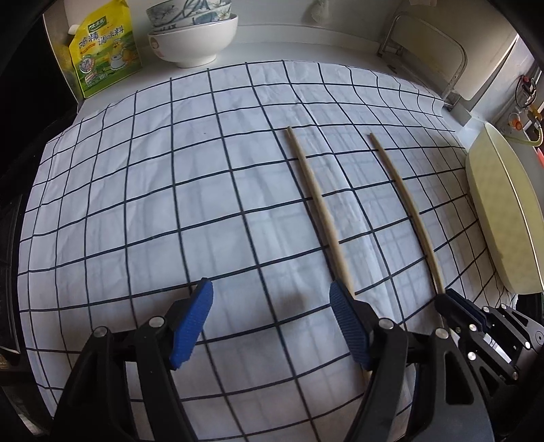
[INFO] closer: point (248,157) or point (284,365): Point (284,365)
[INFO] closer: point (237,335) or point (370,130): Point (237,335)
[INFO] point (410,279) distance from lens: 14.0 cm
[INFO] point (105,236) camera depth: 12.9 cm
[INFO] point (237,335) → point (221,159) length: 13.2 cm
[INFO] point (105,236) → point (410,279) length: 25.0 cm
